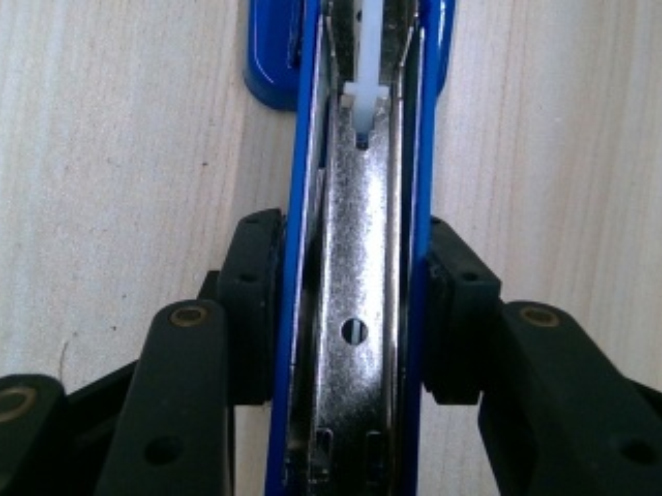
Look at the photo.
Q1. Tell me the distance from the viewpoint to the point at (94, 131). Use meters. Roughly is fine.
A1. 0.11

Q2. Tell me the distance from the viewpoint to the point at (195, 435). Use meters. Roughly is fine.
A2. 0.05

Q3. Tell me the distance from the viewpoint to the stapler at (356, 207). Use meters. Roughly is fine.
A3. 0.07

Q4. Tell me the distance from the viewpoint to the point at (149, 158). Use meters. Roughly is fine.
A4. 0.11

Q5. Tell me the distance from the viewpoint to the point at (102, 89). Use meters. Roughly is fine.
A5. 0.11

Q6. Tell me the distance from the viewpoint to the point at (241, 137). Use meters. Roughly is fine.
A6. 0.11

